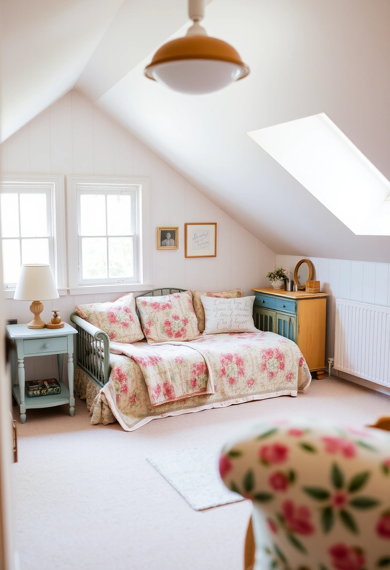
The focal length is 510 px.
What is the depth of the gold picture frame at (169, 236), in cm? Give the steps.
Endpoints: (167, 226), (167, 248)
True size ≈ 21.2 cm
Size in pixels = 248 - 226 = 22 px
Depth = focal length * true size / size in pixels = 510 * 21.2 / 22 = 491.5 cm
